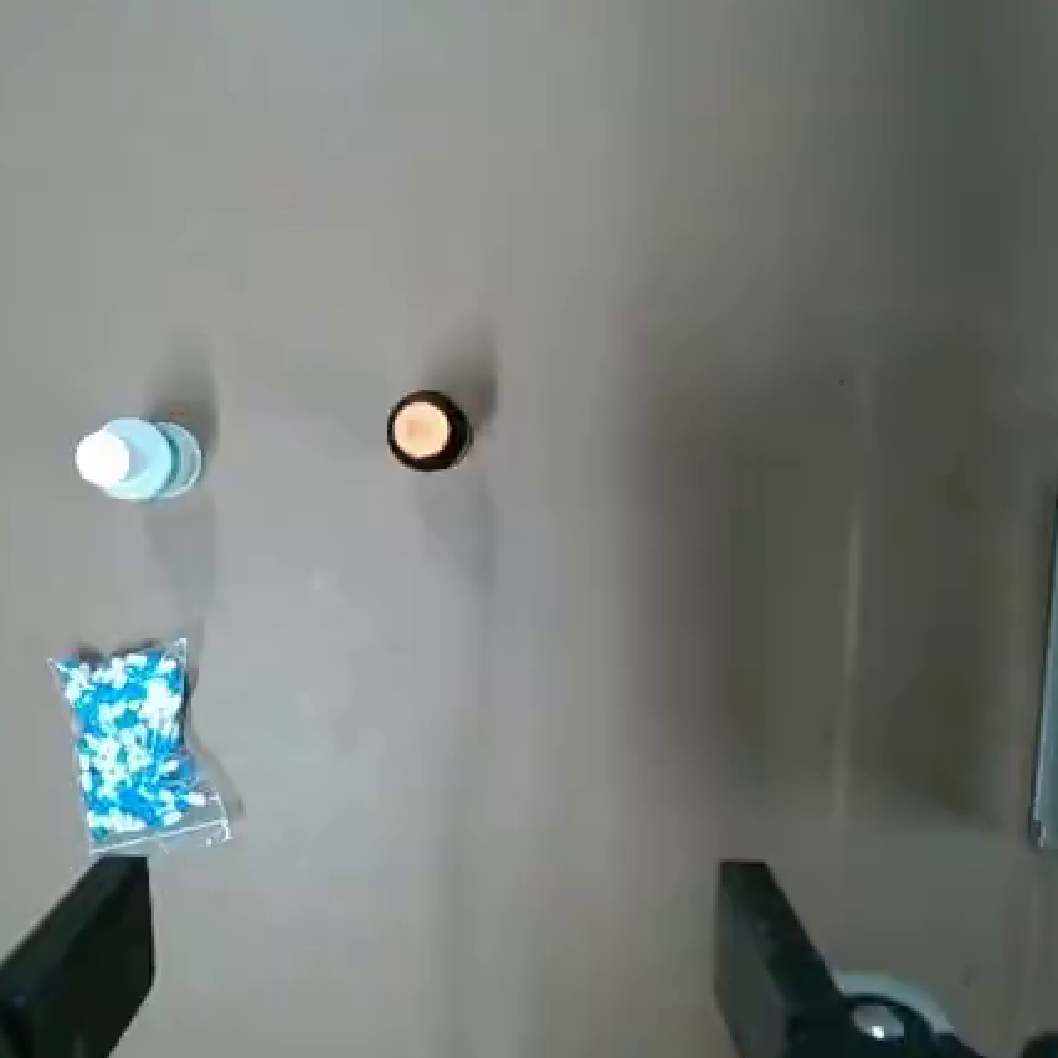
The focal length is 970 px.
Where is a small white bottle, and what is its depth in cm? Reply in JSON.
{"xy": [135, 460], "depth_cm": 52.2}
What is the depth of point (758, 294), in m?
0.588
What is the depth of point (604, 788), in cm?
61.9
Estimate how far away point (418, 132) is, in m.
0.582
